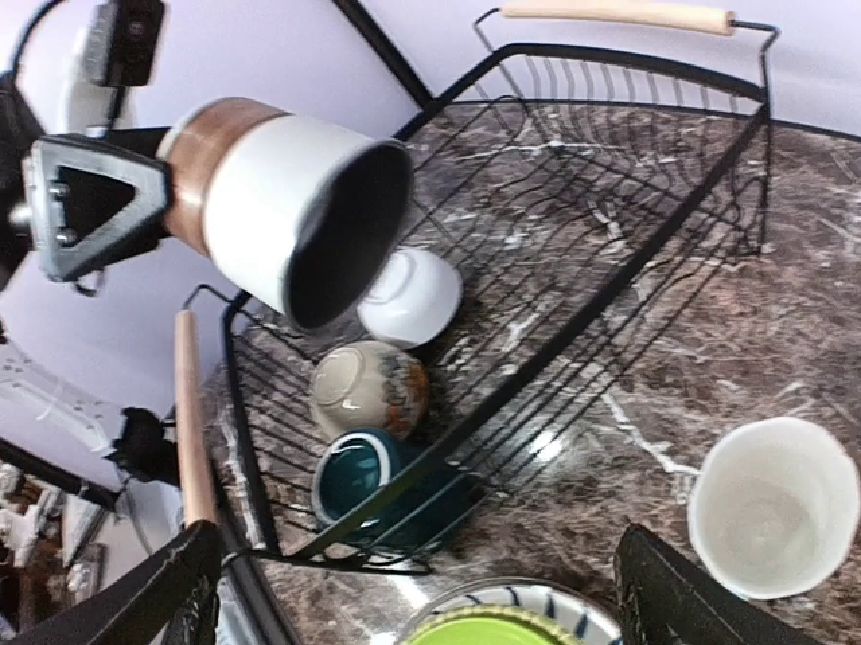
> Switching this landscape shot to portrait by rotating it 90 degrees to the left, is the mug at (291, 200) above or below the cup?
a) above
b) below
b
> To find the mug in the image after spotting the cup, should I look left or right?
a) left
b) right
a
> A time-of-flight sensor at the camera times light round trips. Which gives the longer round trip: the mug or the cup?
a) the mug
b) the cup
b
